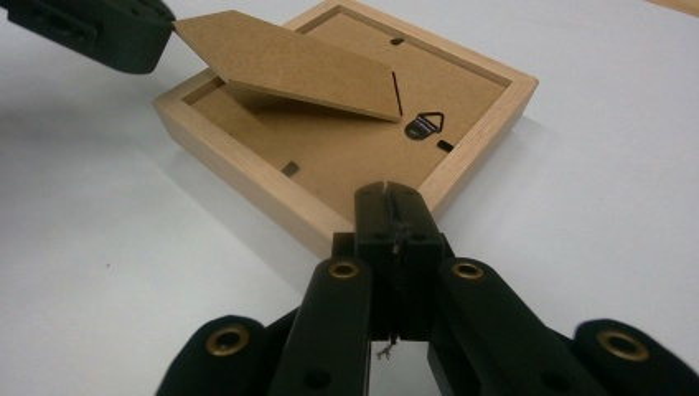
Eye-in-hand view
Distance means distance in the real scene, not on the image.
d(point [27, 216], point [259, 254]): 104 mm
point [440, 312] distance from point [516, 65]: 197 mm
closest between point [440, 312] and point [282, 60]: point [440, 312]
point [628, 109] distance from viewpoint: 193 mm
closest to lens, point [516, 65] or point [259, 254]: point [259, 254]
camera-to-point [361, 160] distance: 136 mm
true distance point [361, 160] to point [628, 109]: 162 mm
